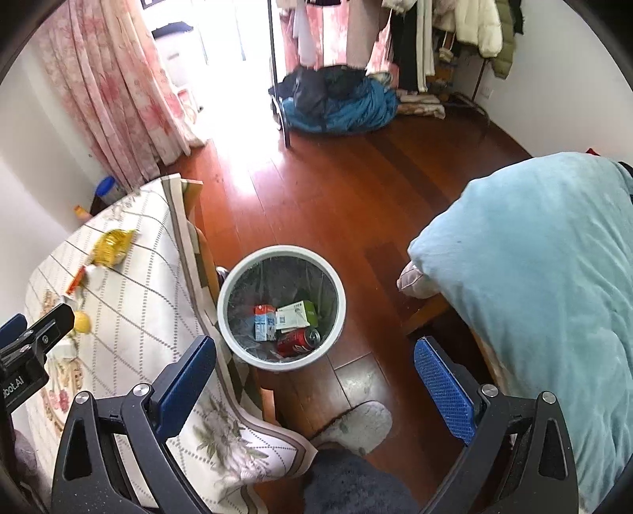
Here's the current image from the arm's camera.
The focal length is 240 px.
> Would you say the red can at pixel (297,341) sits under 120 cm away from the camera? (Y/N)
Y
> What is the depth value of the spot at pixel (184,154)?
114.0 cm
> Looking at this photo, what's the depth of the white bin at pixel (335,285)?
46.0 cm
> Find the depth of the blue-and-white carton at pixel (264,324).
56.4 cm
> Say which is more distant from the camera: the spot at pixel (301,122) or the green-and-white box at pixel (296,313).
the spot at pixel (301,122)
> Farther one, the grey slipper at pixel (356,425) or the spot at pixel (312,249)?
the spot at pixel (312,249)
